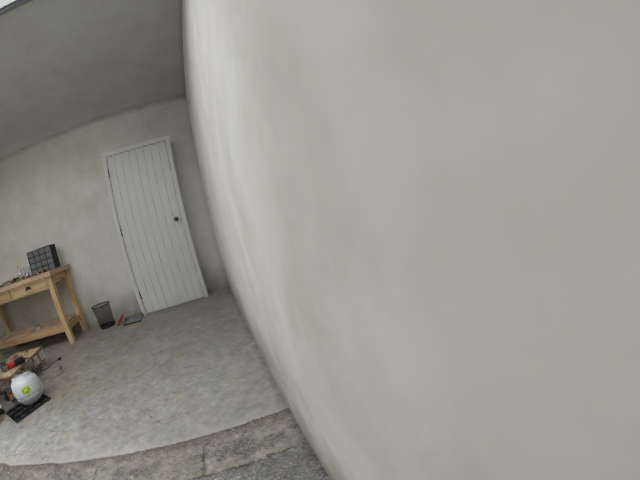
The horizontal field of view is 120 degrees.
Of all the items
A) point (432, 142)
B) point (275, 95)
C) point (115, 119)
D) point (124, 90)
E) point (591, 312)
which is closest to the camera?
point (591, 312)

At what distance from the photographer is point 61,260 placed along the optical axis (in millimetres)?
2949

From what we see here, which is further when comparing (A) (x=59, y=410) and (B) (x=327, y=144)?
(A) (x=59, y=410)

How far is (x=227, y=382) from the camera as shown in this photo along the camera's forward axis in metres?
1.596

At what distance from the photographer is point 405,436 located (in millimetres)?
229

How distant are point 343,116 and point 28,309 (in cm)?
485.2

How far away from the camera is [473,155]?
10.8cm

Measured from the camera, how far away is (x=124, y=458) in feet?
3.174

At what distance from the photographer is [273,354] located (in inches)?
42.56

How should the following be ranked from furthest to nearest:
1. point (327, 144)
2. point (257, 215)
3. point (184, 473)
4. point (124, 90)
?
point (124, 90), point (184, 473), point (257, 215), point (327, 144)

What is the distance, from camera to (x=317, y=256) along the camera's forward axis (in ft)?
1.034

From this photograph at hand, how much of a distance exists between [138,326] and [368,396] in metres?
3.406

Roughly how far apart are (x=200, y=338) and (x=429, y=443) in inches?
97.19

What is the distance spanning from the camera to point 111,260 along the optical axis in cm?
323.3

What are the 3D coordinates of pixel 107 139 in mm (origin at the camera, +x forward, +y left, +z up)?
(3092, 2707, 1280)

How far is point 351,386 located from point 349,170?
25.4 cm

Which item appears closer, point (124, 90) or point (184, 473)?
point (184, 473)

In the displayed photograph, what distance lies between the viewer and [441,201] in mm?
134

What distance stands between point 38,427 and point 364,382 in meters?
2.290

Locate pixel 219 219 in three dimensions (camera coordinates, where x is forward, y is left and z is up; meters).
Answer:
(1.868, 0.639, 0.130)

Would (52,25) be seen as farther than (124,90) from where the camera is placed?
No

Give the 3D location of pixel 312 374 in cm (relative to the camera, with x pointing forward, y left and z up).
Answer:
(51.9, 1.4, -24.5)

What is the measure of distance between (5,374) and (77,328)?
1.733 meters
